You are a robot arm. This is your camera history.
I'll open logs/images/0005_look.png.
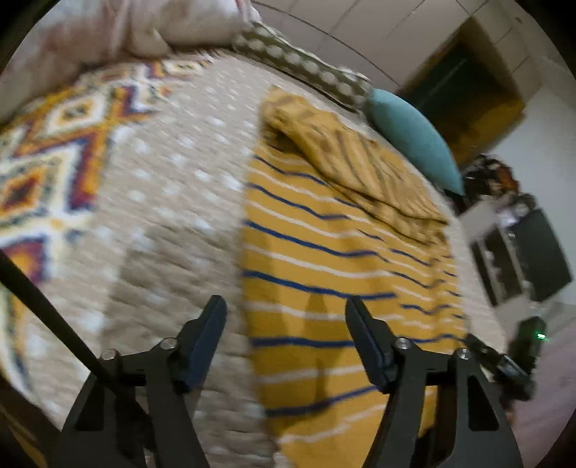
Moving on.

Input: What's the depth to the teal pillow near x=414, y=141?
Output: about 519 mm
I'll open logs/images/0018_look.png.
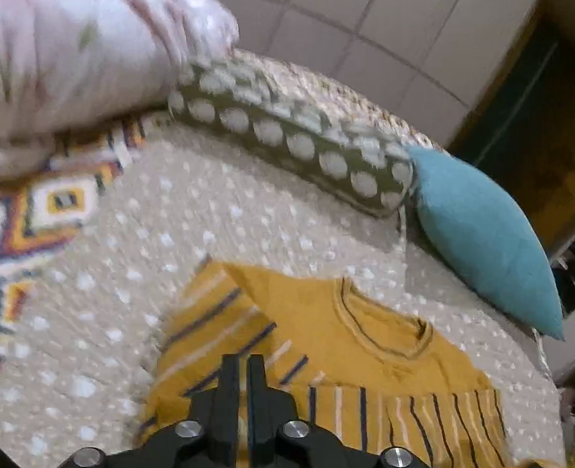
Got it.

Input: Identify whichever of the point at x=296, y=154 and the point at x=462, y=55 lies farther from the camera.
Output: the point at x=462, y=55
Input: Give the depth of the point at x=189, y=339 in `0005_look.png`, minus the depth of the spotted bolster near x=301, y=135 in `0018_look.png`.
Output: -393 mm
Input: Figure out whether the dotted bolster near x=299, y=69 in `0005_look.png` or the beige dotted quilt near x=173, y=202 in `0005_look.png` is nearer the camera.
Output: the beige dotted quilt
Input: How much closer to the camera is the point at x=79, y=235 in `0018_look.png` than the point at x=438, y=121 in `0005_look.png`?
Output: 2058 mm
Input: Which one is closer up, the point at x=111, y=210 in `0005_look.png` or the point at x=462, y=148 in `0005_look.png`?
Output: the point at x=111, y=210 in `0005_look.png`
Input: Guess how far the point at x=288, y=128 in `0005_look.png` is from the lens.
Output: about 222 mm
